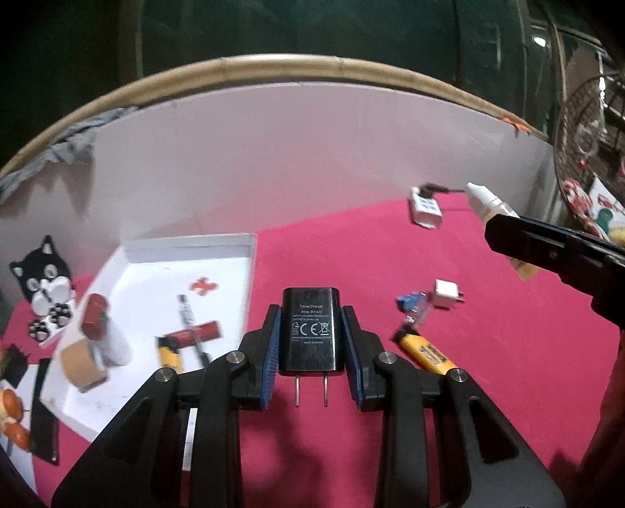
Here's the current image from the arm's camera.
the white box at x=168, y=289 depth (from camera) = 301 mm
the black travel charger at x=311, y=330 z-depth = 104 mm
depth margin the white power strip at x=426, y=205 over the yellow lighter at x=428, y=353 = 218 mm
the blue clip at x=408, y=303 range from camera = 264 mm
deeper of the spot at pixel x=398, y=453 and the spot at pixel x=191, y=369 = The spot at pixel x=191, y=369
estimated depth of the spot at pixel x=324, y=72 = 341 mm
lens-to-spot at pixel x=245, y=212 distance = 395 mm
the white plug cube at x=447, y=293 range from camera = 254 mm
